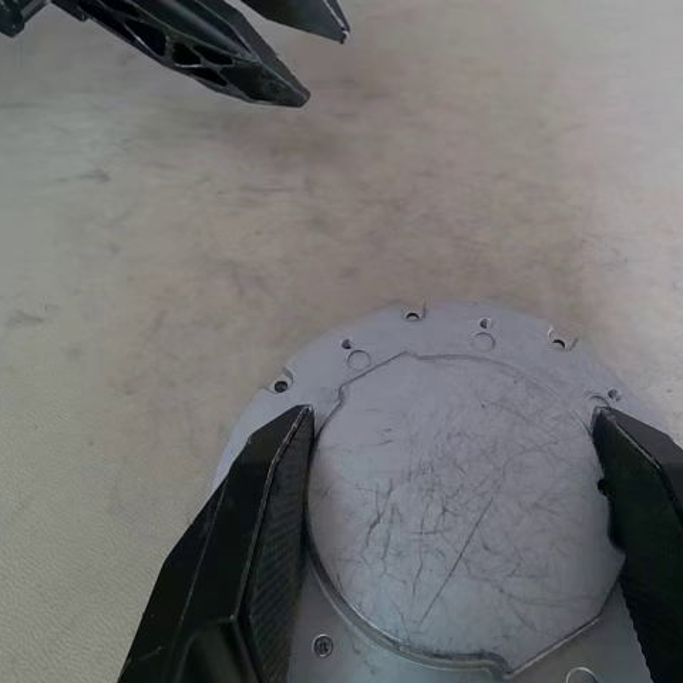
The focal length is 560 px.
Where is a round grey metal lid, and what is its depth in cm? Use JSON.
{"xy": [464, 554], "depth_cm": 9.0}
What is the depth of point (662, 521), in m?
0.076
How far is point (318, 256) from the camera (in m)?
0.155
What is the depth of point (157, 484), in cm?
11.6
